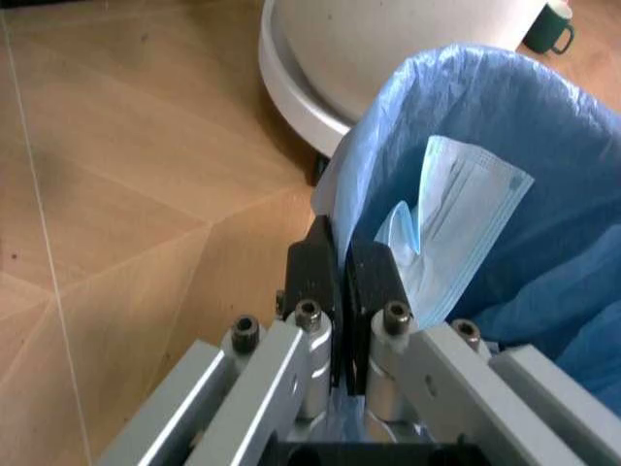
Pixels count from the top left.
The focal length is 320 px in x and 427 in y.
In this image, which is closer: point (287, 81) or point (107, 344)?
Point (107, 344)
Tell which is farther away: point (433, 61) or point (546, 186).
Point (546, 186)
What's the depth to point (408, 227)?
197 mm
